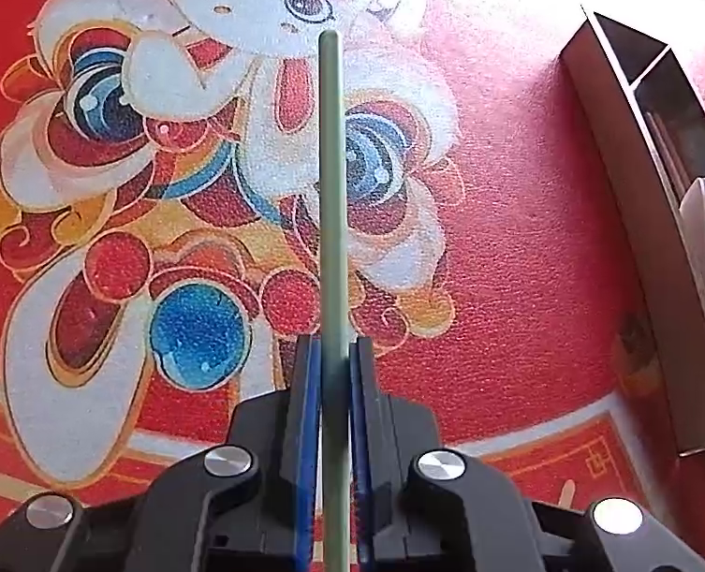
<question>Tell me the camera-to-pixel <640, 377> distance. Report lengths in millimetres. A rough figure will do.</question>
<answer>258mm</answer>
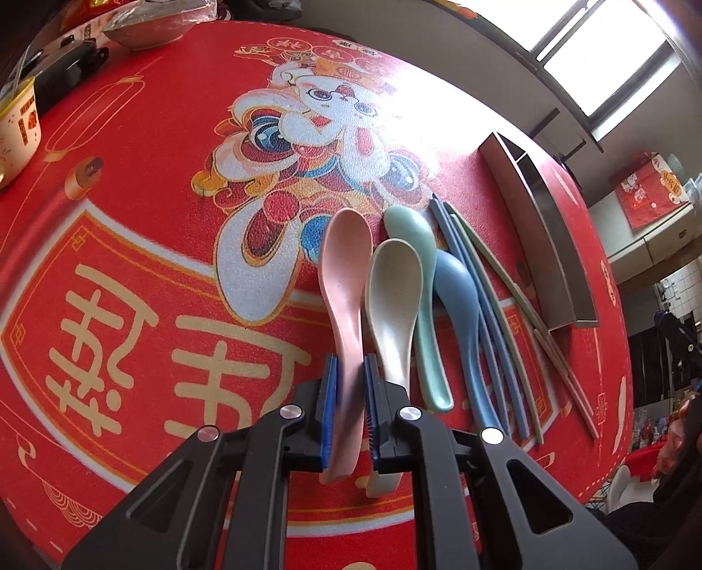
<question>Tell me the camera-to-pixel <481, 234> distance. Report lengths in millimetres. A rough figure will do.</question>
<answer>231mm</answer>
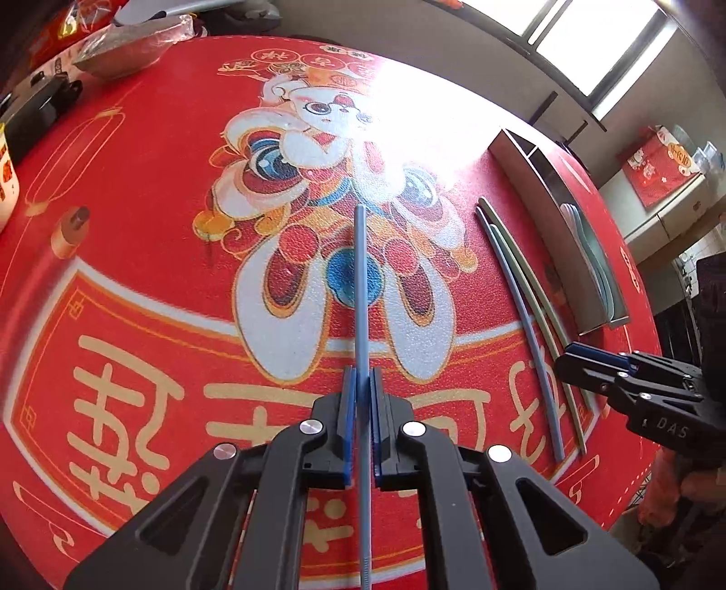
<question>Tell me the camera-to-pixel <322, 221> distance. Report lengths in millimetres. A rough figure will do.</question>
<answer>169mm</answer>
